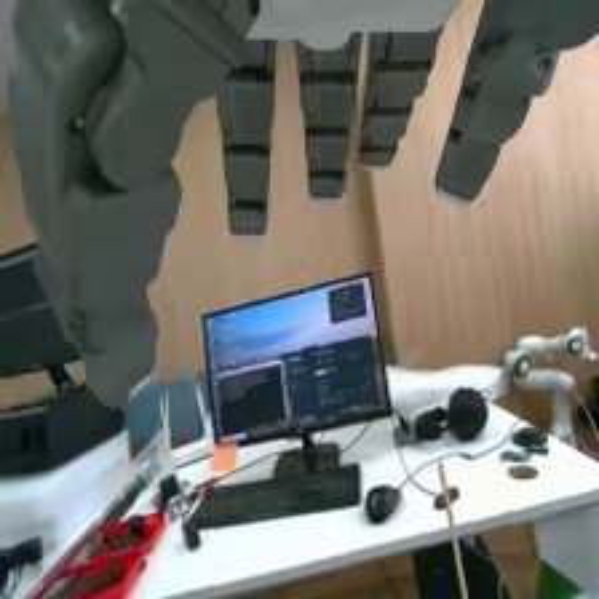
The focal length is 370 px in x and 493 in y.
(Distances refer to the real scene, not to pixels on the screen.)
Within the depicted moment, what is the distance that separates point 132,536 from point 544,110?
123.23 inches

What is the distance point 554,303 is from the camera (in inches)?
102.42

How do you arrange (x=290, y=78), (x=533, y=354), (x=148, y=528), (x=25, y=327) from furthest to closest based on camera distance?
1. (x=290, y=78)
2. (x=533, y=354)
3. (x=25, y=327)
4. (x=148, y=528)

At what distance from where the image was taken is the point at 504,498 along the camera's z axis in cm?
73.3

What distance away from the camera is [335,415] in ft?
3.44

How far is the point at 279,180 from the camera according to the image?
270.4 cm

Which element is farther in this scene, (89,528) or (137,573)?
(89,528)

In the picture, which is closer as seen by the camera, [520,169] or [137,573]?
[137,573]

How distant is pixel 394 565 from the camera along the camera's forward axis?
5.815ft

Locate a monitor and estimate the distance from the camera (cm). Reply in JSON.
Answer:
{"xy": [298, 365], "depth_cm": 108.4}

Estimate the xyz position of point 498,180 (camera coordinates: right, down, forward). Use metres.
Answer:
(1.388, -0.632, 2.587)

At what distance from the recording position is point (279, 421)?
1.07m

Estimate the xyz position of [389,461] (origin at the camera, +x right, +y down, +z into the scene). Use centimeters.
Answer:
(23.2, 33.3, 99.1)

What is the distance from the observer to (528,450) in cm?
87.2

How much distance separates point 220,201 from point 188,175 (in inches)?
11.34

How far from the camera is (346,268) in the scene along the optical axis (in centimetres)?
271.2

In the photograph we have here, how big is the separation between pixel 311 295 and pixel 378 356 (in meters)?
0.24

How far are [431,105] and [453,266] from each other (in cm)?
85.4
